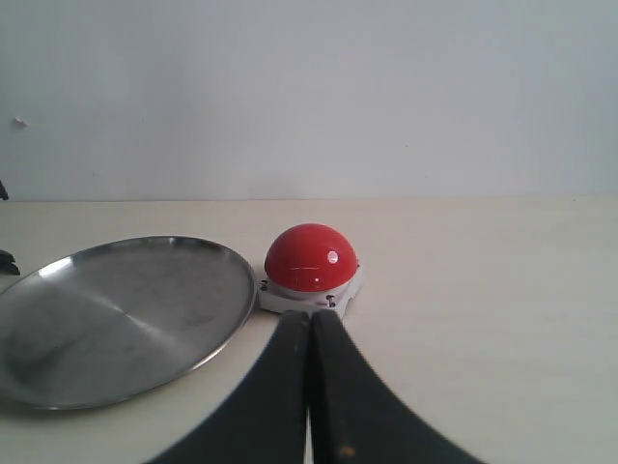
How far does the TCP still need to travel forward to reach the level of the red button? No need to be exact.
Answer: About 31 centimeters.
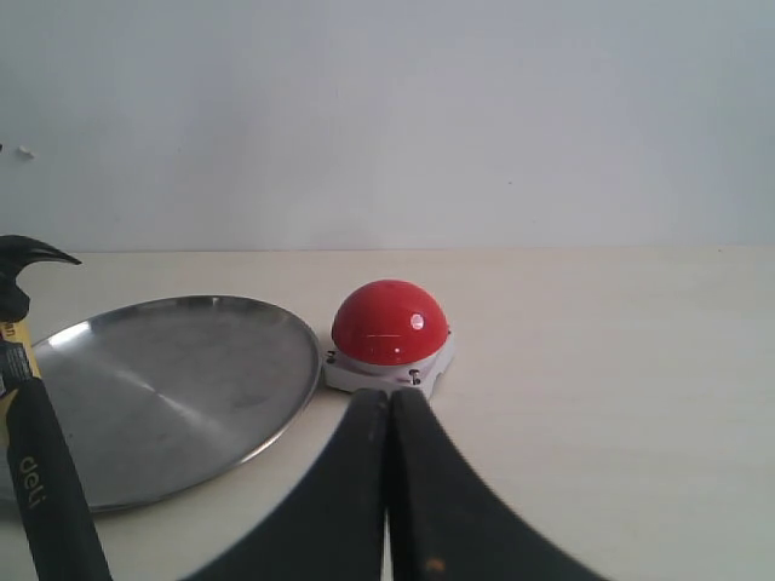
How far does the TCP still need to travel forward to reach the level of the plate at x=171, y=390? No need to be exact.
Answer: About 32 centimeters.
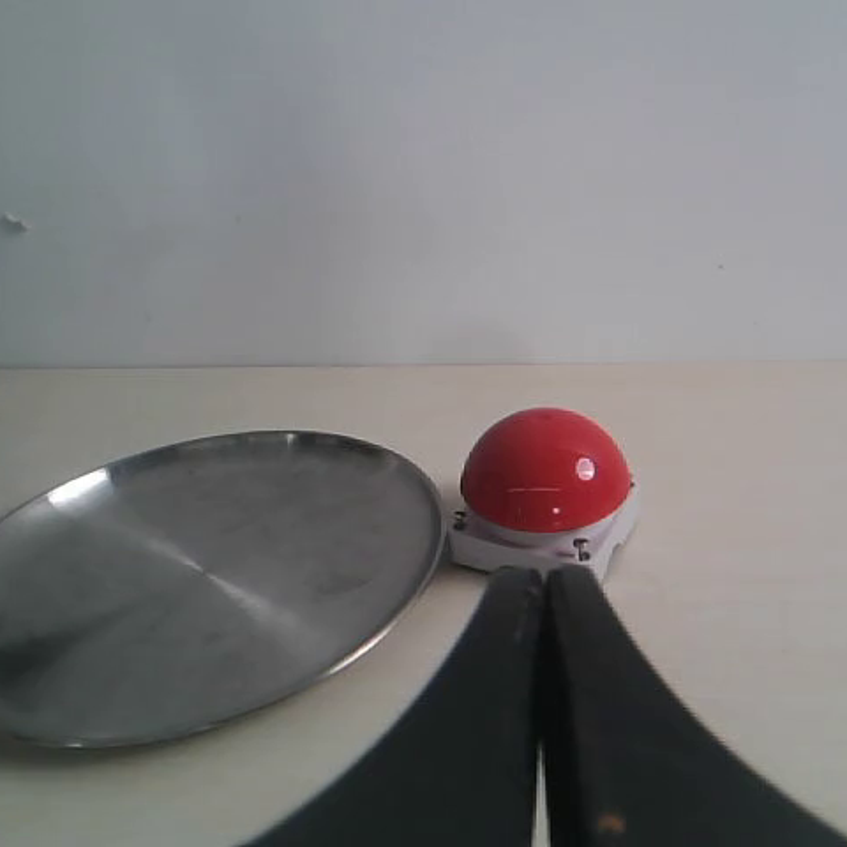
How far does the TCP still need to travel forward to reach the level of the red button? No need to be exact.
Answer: About 31 centimeters.
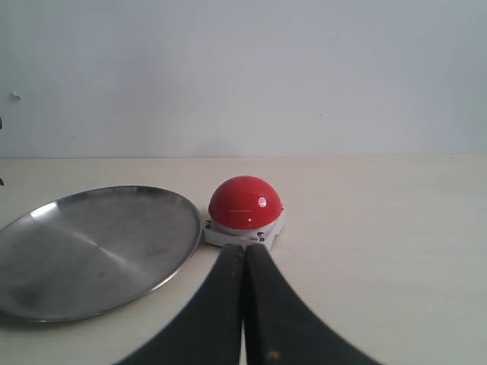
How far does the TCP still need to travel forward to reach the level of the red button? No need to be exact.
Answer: About 31 centimeters.
